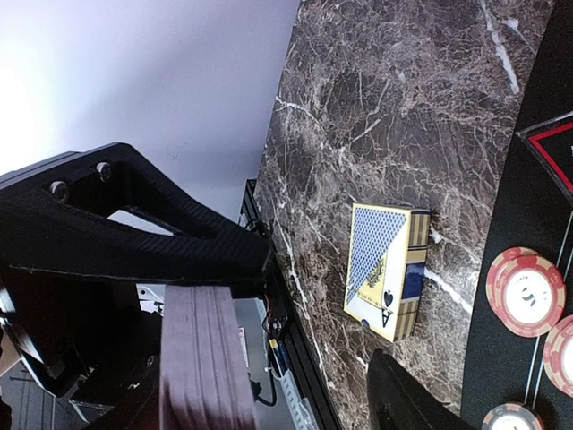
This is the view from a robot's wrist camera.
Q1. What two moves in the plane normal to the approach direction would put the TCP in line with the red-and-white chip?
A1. 11.8 cm right; 0.7 cm up

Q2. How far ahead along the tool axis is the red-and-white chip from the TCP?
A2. approximately 2.2 cm

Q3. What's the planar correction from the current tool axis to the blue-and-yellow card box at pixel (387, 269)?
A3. 7.2 cm right; 2.9 cm down

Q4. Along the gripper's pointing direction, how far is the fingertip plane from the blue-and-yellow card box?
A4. approximately 9.9 cm

